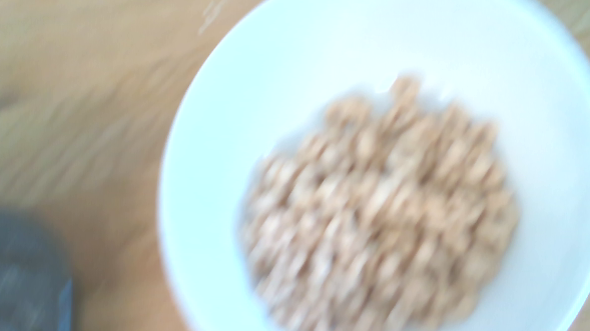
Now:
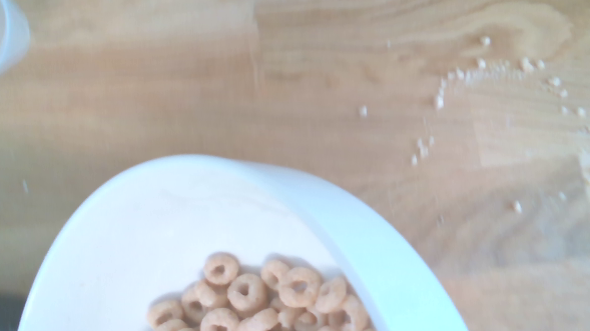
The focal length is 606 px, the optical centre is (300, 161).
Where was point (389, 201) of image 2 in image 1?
[168, 81]
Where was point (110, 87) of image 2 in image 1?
out of view
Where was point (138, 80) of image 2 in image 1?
out of view
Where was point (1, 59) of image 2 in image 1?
out of view
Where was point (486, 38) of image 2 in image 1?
out of view
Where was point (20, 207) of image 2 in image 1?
out of view
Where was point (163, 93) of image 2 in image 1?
out of view
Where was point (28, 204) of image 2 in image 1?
out of view
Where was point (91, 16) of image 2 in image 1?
out of view
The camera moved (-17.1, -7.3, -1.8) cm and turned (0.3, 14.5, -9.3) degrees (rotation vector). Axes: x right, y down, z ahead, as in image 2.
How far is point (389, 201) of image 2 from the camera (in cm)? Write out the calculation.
In image 1: (168, 81)
Lens distortion: small
With the camera's turn undone = (168, 81) rotated by (-0.3, -14.5, 9.3) degrees = (12, 42)
Disparity in x = 12 - 389 = -377 px
Pixels from centre = 12 - 300 = -288 px
Depth = (focal length × move right - pixels from centre × move ahead) / disparity = (606 × (-17.1) - (-288) × (-1.8)) / (-377) = (-10362.6 - 518.4) / (-377) = -10881 / (-377) = 28.9 cm
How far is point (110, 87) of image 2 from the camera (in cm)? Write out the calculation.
In image 1: out of view, so can't triangulate
Depth by eye ≈ 29.0 cm
